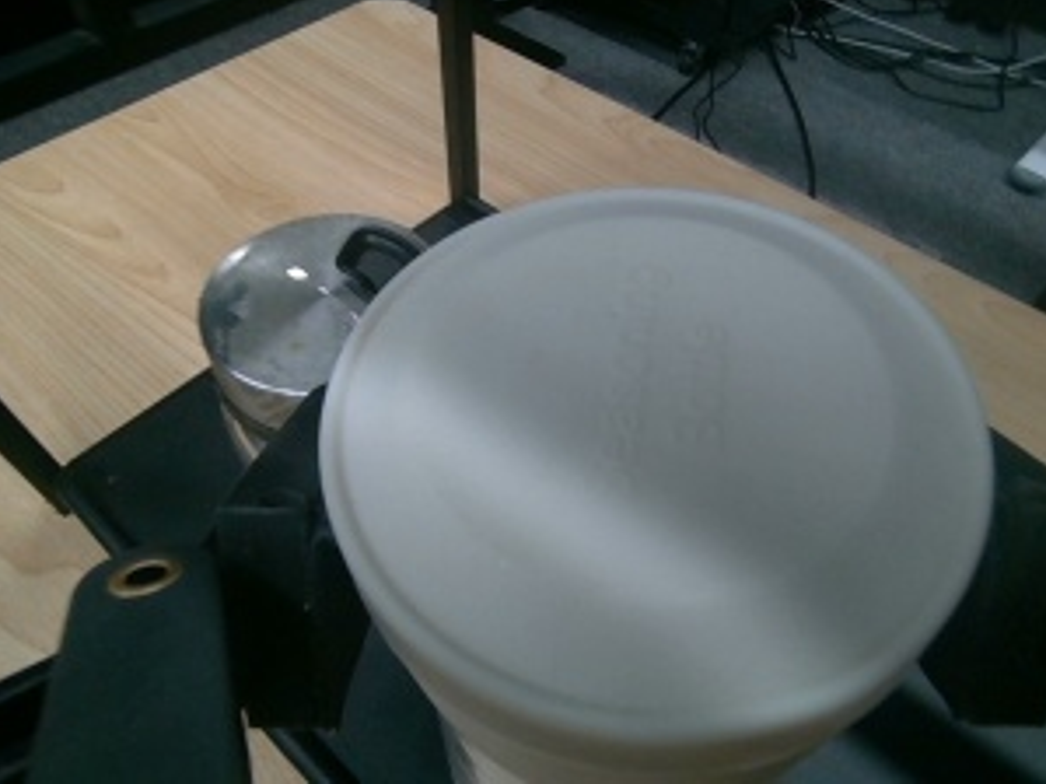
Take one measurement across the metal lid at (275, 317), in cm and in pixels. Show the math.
Physical size ≈ 5.0 cm
Endpoints: (220, 393), (351, 215)
Size in the image = sqrt((351 - 220)^2 + (393 - 215)^2) = 221 px
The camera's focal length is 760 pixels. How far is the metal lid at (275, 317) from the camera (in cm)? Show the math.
Distance = focal length * physical size / size in the image = 760 * 5.0 / 221 = 17.2 cm
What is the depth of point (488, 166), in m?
0.39
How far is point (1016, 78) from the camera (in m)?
1.81
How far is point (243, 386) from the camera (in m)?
0.15
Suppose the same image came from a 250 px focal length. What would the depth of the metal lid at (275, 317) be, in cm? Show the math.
Distance = focal length * physical size / size in the image = 250 * 5.0 / 221 = 5.7 cm
